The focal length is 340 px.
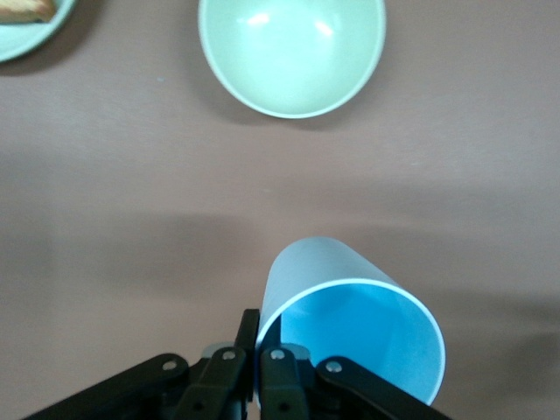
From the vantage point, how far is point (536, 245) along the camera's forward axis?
1.142ft

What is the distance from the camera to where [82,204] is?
31.0cm

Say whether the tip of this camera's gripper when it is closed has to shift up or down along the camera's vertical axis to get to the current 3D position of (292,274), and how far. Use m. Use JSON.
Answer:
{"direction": "up", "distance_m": 0.036}

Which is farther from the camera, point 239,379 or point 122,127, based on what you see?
point 122,127

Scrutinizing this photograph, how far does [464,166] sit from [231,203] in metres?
0.23

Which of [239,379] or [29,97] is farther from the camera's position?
[29,97]

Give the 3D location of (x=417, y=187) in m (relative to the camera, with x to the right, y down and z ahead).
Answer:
(0.131, -0.025, 0.329)

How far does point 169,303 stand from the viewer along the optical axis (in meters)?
0.33

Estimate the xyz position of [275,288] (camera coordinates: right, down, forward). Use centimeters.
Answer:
(-0.3, 3.2, 14.6)

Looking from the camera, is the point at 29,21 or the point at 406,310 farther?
the point at 29,21

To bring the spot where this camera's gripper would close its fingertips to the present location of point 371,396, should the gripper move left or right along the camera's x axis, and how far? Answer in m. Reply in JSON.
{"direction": "right", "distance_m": 0.035}

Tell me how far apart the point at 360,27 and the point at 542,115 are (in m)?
0.20

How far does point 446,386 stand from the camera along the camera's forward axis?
36.9 centimetres

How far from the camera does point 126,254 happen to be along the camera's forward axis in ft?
1.05

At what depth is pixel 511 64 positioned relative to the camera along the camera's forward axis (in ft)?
1.03

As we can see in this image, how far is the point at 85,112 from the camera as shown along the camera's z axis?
0.30 m

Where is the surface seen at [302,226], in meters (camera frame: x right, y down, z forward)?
(0.019, 0.012, 0.328)

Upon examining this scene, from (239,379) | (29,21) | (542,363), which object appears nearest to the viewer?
(239,379)

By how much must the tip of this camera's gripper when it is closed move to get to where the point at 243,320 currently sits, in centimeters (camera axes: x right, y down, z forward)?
(-0.7, -1.5, -1.5)

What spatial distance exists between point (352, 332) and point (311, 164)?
0.17 m

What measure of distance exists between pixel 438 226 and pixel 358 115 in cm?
13.6

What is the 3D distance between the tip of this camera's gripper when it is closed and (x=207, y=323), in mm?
192

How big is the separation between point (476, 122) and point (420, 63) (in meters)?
0.08

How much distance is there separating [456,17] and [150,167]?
310 mm

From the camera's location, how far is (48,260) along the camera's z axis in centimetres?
31.7

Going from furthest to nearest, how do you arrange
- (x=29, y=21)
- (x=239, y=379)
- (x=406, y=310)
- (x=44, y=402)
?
(x=44, y=402), (x=29, y=21), (x=406, y=310), (x=239, y=379)

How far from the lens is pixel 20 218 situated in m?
0.31
